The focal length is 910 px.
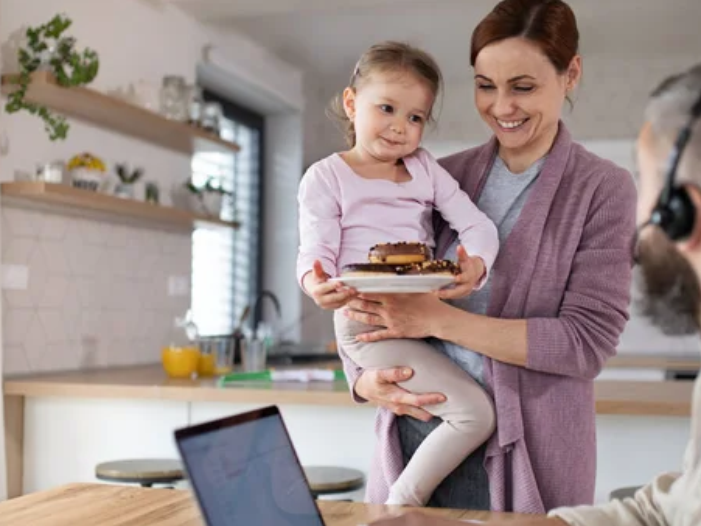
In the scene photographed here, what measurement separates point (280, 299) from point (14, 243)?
290 cm

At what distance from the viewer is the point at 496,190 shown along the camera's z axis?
168cm

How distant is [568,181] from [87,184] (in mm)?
2528

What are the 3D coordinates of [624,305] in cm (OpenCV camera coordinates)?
(47, 7, 154)

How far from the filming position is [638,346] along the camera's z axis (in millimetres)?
5754

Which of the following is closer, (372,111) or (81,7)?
(372,111)

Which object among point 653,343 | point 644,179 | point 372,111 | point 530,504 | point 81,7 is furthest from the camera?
point 653,343

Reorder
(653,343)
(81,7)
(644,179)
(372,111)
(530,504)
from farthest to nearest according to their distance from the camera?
(653,343)
(81,7)
(372,111)
(530,504)
(644,179)

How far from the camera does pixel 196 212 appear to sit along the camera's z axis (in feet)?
14.8

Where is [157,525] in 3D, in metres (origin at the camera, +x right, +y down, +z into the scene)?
(-0.29, 0.39, 1.35)

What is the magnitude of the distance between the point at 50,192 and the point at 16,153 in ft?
1.04

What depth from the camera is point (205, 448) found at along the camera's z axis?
99 centimetres

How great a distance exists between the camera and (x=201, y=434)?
0.99 meters

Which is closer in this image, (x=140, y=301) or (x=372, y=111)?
(x=372, y=111)

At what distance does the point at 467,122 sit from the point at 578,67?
4.68 metres

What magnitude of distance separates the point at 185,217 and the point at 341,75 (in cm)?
241

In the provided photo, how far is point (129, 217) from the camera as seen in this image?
427cm

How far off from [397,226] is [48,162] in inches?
92.6

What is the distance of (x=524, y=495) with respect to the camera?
150 centimetres

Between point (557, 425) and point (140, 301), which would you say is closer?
point (557, 425)

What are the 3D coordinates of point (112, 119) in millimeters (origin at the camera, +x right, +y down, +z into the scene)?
(-1042, -630, 4013)

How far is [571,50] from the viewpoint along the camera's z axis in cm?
159

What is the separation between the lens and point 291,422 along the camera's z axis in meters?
3.04
